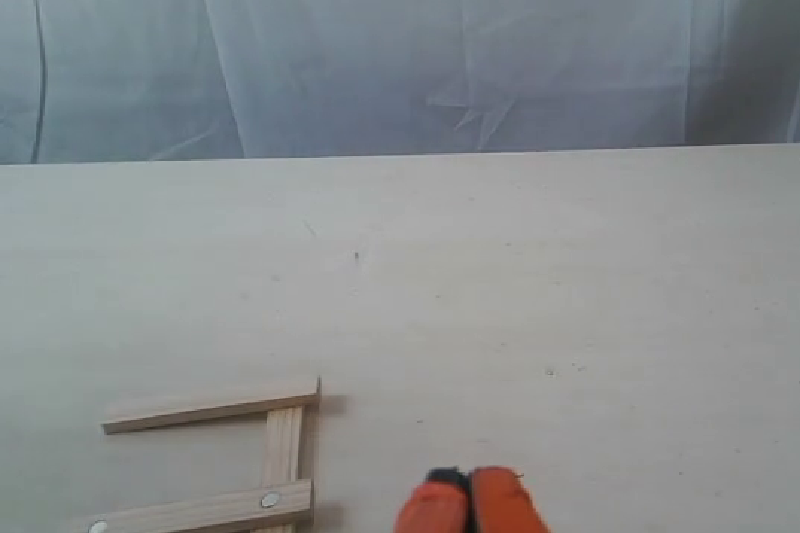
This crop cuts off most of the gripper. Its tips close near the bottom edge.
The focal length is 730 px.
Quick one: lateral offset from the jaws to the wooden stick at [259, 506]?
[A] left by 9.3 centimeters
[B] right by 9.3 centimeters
A

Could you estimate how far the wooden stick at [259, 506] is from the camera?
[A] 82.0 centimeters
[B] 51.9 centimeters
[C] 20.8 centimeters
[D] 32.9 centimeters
D

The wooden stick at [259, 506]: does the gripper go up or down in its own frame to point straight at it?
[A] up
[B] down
B

